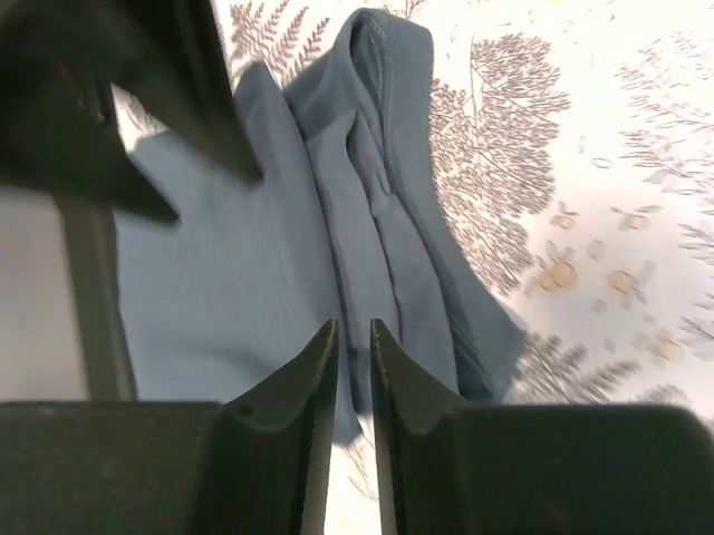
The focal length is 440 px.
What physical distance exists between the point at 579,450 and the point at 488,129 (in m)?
0.21

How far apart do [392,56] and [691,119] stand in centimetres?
14.2

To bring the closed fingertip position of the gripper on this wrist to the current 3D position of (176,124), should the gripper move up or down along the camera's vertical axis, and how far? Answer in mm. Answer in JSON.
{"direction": "up", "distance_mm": 69}

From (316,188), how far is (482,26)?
0.12m

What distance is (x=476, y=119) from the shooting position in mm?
221

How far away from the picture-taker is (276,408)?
0.248 ft

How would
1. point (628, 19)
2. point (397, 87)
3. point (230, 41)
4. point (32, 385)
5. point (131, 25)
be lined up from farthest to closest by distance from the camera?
point (32, 385), point (230, 41), point (397, 87), point (628, 19), point (131, 25)

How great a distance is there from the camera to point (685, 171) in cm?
17.9

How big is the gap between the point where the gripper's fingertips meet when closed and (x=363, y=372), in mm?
104

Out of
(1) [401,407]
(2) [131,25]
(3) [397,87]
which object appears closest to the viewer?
(1) [401,407]

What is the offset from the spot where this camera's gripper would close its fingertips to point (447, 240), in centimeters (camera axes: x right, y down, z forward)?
(4.9, -3.6, 8.3)

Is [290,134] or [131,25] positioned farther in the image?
[290,134]

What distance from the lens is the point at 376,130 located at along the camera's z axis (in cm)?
23.8

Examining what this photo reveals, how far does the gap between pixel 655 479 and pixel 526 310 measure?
19.4 centimetres

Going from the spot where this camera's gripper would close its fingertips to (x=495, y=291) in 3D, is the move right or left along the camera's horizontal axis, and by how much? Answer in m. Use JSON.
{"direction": "right", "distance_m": 0.071}

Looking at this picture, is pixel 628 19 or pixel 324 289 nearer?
pixel 628 19

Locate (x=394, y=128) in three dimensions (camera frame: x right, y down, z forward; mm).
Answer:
(20, -79, 242)

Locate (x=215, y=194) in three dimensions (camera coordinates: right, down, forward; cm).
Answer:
(-8.8, -4.8, 27.1)

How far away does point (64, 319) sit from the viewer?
0.45 meters

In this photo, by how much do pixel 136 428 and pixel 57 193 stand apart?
0.16 metres

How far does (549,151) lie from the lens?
20.5 cm

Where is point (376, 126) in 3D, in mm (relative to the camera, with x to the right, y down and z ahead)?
(10, -79, 237)

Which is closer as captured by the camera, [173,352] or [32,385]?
[173,352]

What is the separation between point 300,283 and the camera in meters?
0.25

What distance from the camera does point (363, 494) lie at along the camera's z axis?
27.0 centimetres

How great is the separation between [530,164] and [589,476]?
202mm

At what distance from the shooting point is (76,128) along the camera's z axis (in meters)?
0.17
